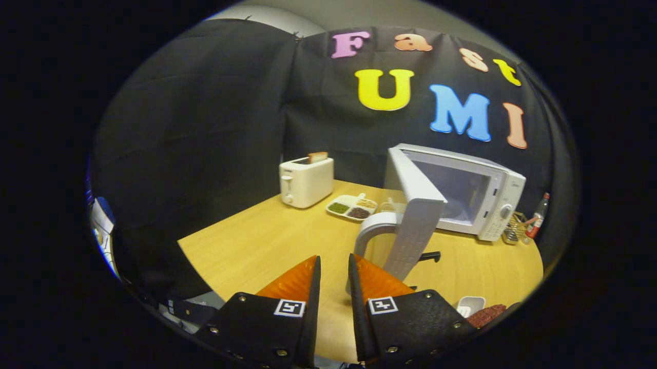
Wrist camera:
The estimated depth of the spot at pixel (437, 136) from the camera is 0.663 m.
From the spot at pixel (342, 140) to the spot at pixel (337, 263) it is 0.729 m.
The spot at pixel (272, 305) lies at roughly 0.062 m from the camera.
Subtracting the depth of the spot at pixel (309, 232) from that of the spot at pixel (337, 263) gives -0.111 m.
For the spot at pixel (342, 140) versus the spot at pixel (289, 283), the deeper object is the spot at pixel (342, 140).
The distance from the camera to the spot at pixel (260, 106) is 0.738 m.
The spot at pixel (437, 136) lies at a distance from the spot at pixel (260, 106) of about 0.927 m.
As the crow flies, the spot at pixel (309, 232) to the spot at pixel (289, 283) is 0.351 m.
